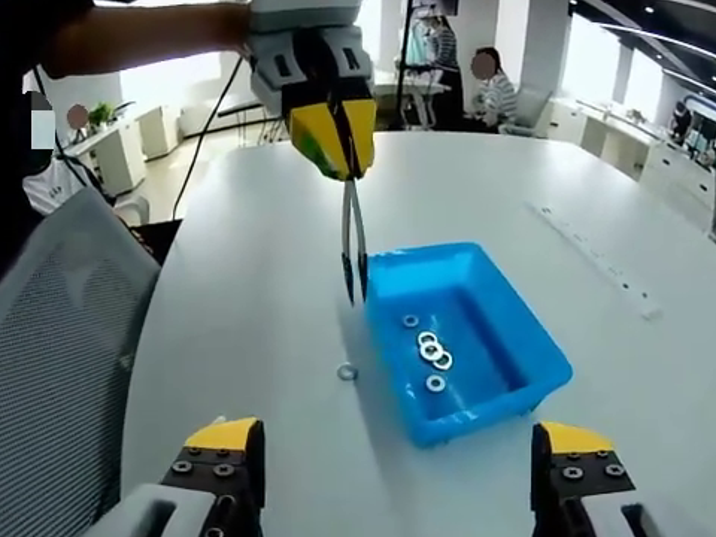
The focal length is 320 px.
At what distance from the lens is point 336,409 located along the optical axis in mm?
221

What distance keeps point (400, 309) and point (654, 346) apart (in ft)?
1.00

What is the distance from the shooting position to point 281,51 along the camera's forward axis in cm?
16.7

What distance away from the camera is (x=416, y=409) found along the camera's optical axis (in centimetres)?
16.9

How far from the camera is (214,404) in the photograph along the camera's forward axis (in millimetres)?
222

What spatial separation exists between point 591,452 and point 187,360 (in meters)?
0.31

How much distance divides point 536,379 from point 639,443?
0.13 meters

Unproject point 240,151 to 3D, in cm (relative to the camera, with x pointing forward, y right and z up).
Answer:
(73.6, -30.8, 30.0)

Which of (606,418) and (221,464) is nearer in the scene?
(221,464)

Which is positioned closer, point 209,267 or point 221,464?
point 221,464

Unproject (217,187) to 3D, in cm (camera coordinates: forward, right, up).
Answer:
(55.7, -27.7, 15.8)

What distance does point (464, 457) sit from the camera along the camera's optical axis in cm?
18.4

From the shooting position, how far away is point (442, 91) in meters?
2.04

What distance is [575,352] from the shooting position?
244mm

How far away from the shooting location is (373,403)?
0.23 metres

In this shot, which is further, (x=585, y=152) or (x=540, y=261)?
(x=585, y=152)

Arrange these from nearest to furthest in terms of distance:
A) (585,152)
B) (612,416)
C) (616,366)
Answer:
(612,416), (616,366), (585,152)

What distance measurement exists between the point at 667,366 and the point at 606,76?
5.57m

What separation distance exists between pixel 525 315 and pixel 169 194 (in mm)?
2849

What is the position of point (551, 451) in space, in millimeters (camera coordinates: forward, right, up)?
(100, 81, -79)

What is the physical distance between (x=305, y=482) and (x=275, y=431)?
1.80 inches

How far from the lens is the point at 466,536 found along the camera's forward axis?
137mm

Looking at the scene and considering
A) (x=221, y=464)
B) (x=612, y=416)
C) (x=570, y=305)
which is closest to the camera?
(x=221, y=464)
